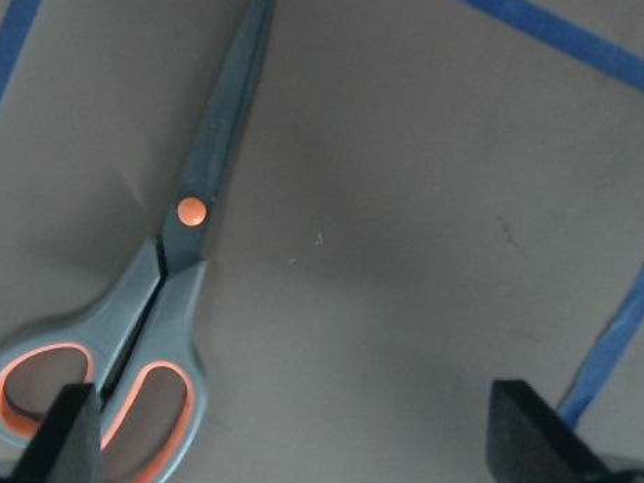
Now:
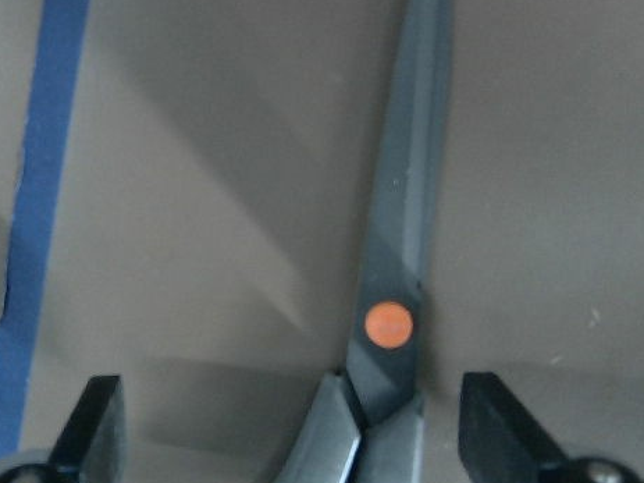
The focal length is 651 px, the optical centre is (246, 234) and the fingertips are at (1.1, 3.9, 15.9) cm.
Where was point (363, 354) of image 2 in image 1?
[173, 226]
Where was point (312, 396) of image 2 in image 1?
[138, 247]
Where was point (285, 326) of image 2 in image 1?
[130, 199]
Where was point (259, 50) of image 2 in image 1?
[151, 26]
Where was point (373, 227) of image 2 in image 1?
[194, 150]
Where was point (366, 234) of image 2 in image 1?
[190, 154]
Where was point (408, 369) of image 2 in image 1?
[198, 242]
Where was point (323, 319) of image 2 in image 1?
[155, 201]
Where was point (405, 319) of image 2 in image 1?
[202, 210]
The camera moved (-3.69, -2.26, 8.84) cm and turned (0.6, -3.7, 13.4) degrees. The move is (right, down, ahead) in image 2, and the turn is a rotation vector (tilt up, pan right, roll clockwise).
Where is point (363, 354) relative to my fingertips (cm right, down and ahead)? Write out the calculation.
Same point in image 1: (173, 226)
Lens distortion: small
Corrected for the turn = (173, 226) rotated by (-0.6, 3.7, -13.4) degrees = (216, 245)
Disparity in x = 216 - 363 = -147 px
Pixels from centre = 216 - 246 = -30 px
Depth = (focal length * move right - pixels from centre * move ahead) / disparity = (651 * (-3.69) - (-30) * 8.84) / (-147) = (-2402.19 - (-265.2)) / (-147) = -2136.99 / (-147) = 14.5 cm
Right of the camera = (x - centre x) * depth / focal length = (363 - 246) * 14.5 / 651 = 2.6 cm
Down from the camera = (y - centre y) * depth / focal length = (354 - 234) * 14.5 / 651 = 2.7 cm
Offset = (right, down, depth) - fingertips = (2.6, 2.7, 14.5) - (1.1, 3.9, 15.9) = (1.5, -1.2, -1.4) cm
Between the fingers? maybe
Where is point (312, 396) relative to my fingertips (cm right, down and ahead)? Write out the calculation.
Same point in image 1: (138, 247)
Lens distortion: small
Corrected for the turn = (138, 247) rotated by (-0.6, 3.7, -13.4) degrees = (187, 273)
Disparity in x = 187 - 312 = -125 px
Pixels from centre = 187 - 246 = -59 px
Depth = (focal length * move right - pixels from centre * move ahead) / disparity = (651 * (-3.69) - (-59) * 8.84) / (-125) = (-2402.19 - (-521.56)) / (-125) = -1880.63 / (-125) = 15.0 cm
Right of the camera = (x - centre x) * depth / focal length = (312 - 246) * 15.0 / 651 = 1.5 cm
Down from the camera = (y - centre y) * depth / focal length = (396 - 234) * 15.0 / 651 = 3.7 cm
Offset = (right, down, depth) - fingertips = (1.5, 3.7, 15.0) - (1.1, 3.9, 15.9) = (0.4, -0.2, -0.9) cm
Between the fingers? yes
